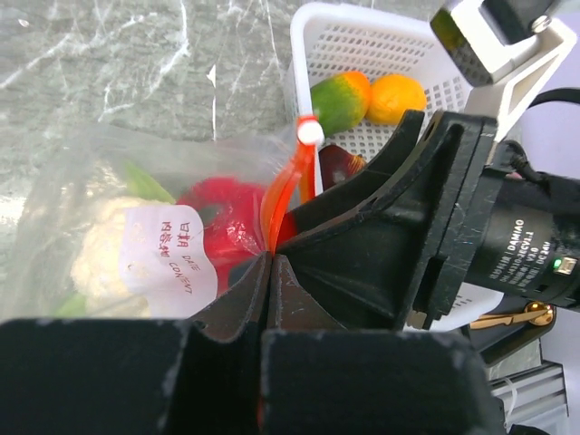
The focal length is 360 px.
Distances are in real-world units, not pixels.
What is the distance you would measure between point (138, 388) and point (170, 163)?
0.369 m

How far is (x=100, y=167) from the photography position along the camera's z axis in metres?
0.343

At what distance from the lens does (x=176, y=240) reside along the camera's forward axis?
10.31 inches

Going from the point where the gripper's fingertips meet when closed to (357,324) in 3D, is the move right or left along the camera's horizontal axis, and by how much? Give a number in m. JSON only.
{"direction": "right", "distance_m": 0.036}

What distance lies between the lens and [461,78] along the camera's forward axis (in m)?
0.455

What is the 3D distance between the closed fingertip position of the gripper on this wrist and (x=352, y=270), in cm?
3.3

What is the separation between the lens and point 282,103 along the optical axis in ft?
1.444

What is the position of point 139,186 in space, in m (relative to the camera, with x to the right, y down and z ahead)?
(-0.147, -0.033, 0.348)

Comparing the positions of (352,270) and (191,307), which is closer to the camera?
(352,270)

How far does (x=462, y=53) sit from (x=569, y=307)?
126mm

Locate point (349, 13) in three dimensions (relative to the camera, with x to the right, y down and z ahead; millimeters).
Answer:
(63, -216, 367)

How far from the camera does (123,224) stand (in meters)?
0.278

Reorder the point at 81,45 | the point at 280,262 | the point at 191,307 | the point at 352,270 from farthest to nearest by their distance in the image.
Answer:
the point at 81,45, the point at 191,307, the point at 352,270, the point at 280,262

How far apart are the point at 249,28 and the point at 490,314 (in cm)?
56.1

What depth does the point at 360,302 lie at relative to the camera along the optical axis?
14.8 centimetres

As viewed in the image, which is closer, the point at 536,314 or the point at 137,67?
the point at 137,67

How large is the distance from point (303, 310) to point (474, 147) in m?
0.075

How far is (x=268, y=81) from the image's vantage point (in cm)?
43.5

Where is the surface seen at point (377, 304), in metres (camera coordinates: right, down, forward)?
(0.037, 0.035, 0.147)

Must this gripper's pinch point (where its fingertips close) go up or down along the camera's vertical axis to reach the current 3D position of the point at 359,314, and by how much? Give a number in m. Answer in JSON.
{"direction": "down", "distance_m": 0.023}

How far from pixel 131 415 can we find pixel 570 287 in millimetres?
184

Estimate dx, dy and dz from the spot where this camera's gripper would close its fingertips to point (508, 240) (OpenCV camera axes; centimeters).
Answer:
(10.0, -0.9, 0.1)

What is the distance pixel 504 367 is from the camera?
23.23 inches

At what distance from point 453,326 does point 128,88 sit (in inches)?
16.95

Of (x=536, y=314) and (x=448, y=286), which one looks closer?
(x=448, y=286)

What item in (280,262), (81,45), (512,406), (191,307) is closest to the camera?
(280,262)

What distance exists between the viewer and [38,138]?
322 mm
